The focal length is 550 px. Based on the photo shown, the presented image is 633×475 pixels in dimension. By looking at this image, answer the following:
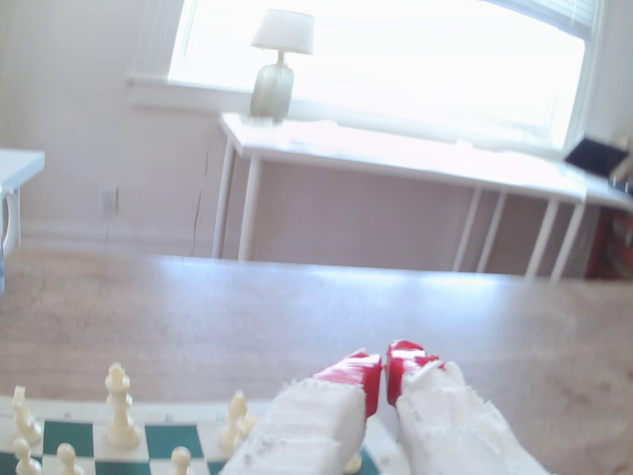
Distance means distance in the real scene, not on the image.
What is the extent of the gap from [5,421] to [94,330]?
136mm

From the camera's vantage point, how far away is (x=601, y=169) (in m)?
2.045

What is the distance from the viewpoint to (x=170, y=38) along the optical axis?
1.550m

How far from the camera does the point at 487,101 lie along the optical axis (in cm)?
205.7

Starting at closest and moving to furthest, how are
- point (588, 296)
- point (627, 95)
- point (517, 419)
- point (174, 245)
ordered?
point (517, 419) → point (588, 296) → point (174, 245) → point (627, 95)

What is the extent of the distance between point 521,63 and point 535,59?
0.080 meters

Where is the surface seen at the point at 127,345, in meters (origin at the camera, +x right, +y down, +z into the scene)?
(-0.149, 0.084, 0.396)

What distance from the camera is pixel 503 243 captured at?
2.139 metres

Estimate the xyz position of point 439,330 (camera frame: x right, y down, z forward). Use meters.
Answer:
(0.117, 0.089, 0.502)

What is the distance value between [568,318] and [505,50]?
1.732 metres

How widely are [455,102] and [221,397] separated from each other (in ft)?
6.201

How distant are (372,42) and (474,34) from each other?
43.2 centimetres

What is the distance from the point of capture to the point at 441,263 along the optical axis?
2122 millimetres

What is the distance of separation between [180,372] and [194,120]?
55.68 inches

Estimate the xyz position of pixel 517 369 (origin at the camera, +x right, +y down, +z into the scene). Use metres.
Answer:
(0.182, 0.120, 0.454)

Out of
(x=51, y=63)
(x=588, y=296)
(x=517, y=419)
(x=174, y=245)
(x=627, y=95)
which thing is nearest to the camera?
(x=517, y=419)

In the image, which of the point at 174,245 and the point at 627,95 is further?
the point at 627,95

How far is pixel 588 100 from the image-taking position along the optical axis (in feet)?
6.848

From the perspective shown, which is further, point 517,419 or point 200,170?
point 200,170

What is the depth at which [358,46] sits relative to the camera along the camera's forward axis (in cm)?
188.3

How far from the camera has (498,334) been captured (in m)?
0.515

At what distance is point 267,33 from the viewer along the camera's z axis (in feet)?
4.932

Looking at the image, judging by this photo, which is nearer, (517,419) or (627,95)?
(517,419)
